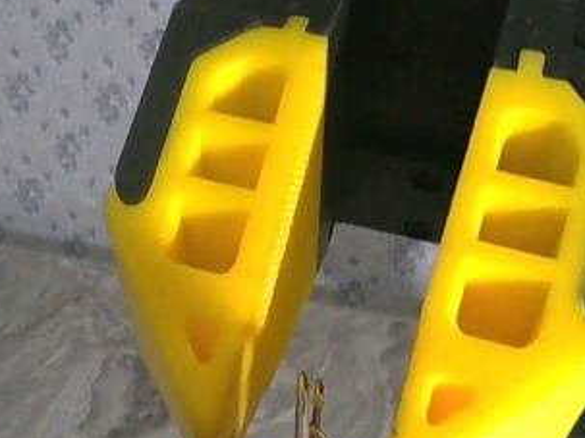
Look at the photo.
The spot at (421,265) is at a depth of 82.1 cm.
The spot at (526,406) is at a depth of 9.4 cm.
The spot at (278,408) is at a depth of 62.8 cm.
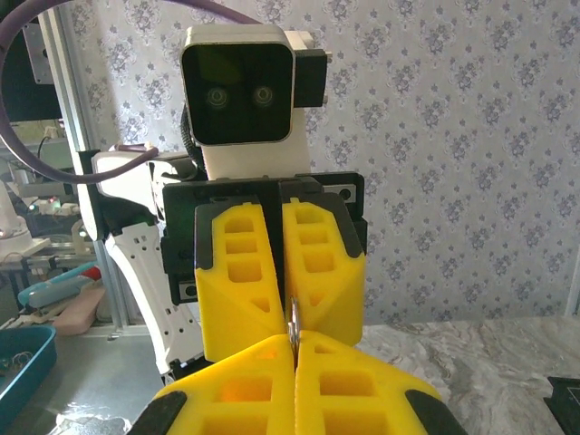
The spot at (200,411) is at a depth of 5.9 cm.
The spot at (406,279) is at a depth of 77.4 cm.
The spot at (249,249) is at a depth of 12.5 cm.
